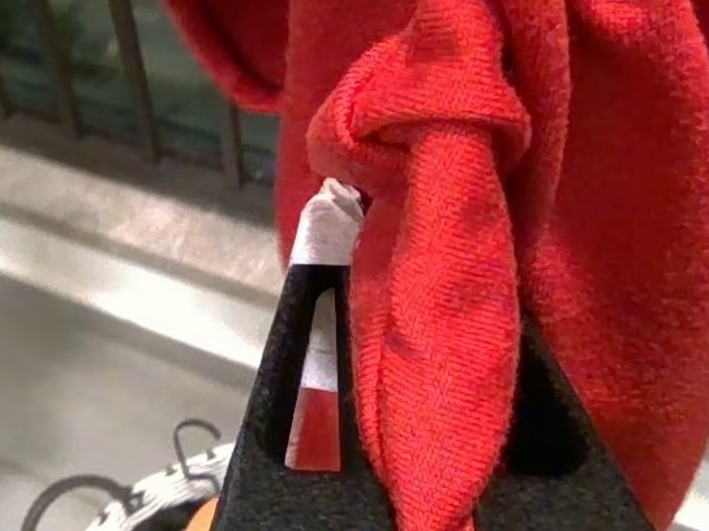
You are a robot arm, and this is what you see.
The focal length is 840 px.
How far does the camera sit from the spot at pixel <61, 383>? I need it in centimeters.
Roughly 123.2 centimeters

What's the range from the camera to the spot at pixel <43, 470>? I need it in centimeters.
Roughly 113.9 centimeters

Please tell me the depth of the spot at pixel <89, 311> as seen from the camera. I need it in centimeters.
Roughly 126.6 centimeters

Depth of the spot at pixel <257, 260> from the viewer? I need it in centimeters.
Roughly 104.8 centimeters

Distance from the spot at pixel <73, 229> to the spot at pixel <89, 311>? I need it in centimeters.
Roughly 20.3 centimeters

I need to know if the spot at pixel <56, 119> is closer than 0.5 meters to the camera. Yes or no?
No

